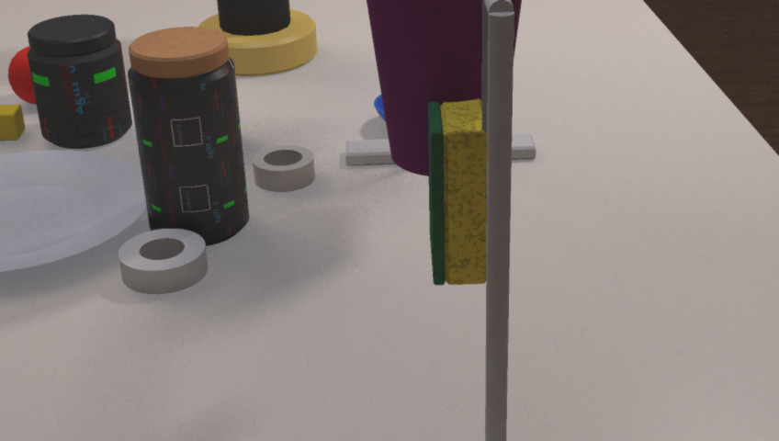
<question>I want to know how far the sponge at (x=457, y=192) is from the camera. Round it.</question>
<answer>23 inches</answer>
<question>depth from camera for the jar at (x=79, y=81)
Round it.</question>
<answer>40 inches</answer>
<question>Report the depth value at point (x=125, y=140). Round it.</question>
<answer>42 inches</answer>
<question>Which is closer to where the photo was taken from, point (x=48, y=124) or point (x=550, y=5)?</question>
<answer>point (x=48, y=124)</answer>
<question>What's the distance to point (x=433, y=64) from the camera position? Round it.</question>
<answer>23 inches</answer>
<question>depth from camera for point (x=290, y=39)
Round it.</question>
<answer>47 inches</answer>
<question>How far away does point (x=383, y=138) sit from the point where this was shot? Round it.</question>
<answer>41 inches</answer>
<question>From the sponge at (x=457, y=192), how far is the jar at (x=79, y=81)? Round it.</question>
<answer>21 inches</answer>
